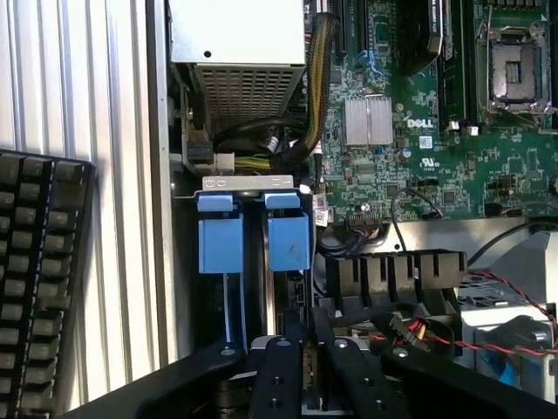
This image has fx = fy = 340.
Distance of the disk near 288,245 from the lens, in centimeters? 17.0 cm or so.
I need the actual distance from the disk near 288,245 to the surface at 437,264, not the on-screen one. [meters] 0.138 m or so.
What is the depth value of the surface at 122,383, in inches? Approximately 12.6 in.
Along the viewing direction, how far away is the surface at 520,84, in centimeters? Approximately 33.8 cm.
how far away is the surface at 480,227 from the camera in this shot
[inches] Around 13.7 in.
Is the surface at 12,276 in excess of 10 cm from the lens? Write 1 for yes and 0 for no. 1
